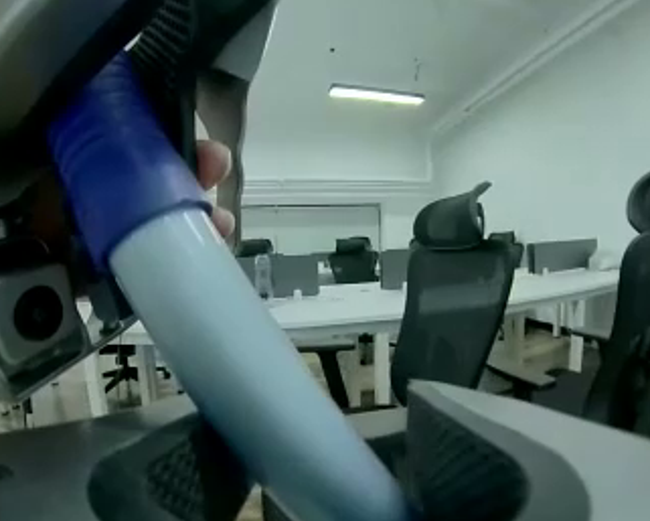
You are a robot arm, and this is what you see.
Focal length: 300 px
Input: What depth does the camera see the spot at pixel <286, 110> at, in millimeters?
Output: Somewhere near 4776 millimeters.
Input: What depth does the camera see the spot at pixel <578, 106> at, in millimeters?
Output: Somewhere near 2413 millimeters.
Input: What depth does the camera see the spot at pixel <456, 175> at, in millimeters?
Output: Somewhere near 4672 millimeters.
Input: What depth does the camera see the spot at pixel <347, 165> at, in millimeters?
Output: Somewhere near 5068 millimeters.
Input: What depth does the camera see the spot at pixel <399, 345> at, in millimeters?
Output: Somewhere near 1145 millimeters.
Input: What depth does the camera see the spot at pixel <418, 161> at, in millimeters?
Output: Somewhere near 5215 millimeters.
